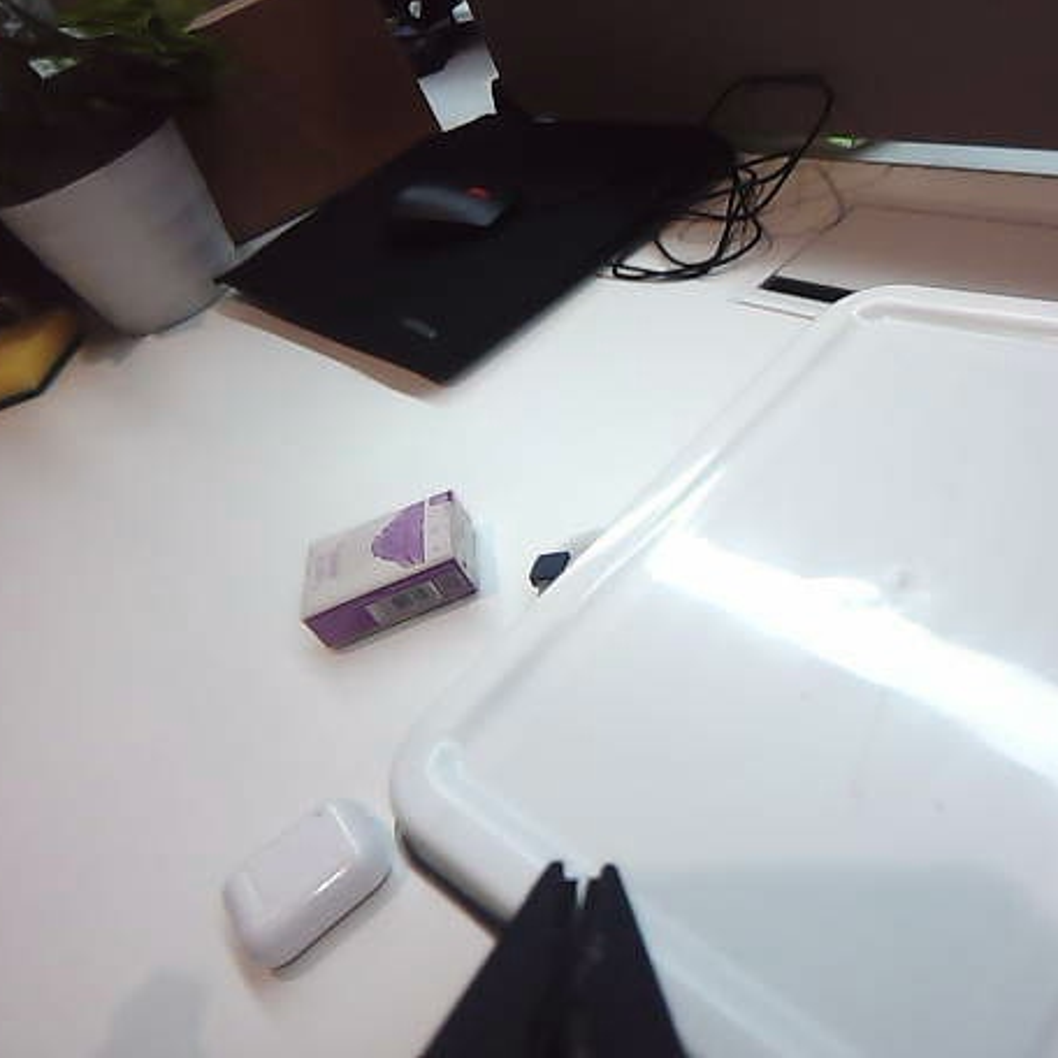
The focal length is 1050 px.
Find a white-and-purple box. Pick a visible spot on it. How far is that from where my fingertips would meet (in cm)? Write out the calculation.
Where the fingertips would meet: pixel (585, 908), depth ~ 9.6 cm
White-and-purple box: pixel (400, 564), depth ~ 46.8 cm
Forward = object depth - fingertip depth = 46.8 - 9.6 = 37.2 cm
Right of the fingertips ~ -11.7 cm
Down from the fingertips ~ -0.7 cm
Total distance = sqrt(forward**2 + right**2 + down**2) = sqrt(37.2**2 + (-11.7)**2 + (-0.7)**2) = 39.0 cm
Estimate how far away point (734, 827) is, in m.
0.16
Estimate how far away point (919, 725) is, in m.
0.16
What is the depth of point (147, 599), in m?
0.56
